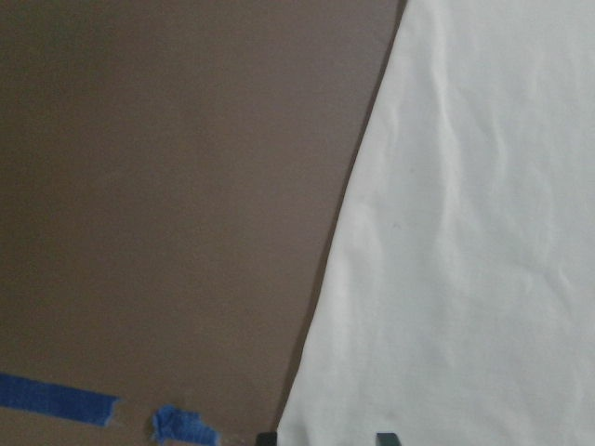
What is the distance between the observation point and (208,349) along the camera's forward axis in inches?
6.27

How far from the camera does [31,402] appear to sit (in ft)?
0.471

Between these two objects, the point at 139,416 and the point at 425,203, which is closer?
the point at 139,416

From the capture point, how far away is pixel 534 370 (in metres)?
0.192

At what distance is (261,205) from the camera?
0.555 ft

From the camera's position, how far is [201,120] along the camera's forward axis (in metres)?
0.167

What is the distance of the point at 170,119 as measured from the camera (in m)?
0.164

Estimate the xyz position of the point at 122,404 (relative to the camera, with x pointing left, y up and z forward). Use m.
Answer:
(0.061, -0.062, 0.150)

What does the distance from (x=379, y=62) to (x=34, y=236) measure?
0.152 meters

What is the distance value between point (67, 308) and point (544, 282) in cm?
19.8

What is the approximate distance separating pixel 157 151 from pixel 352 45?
94mm

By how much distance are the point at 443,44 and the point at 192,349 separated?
0.556ft

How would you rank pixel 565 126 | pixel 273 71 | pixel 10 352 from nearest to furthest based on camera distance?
1. pixel 10 352
2. pixel 273 71
3. pixel 565 126

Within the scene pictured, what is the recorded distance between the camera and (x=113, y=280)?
15.4cm

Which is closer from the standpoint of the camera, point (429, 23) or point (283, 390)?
point (283, 390)

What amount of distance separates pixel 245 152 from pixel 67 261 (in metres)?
0.075

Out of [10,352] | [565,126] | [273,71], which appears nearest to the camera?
[10,352]

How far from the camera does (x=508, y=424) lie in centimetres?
18.6

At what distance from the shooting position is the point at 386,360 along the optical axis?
175 millimetres

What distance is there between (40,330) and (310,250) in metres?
0.100

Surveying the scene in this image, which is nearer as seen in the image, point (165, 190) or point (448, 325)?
point (165, 190)

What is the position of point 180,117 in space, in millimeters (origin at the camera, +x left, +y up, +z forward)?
(45, 41, 165)

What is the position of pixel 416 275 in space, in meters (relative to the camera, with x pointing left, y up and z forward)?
(-0.050, -0.021, 0.182)
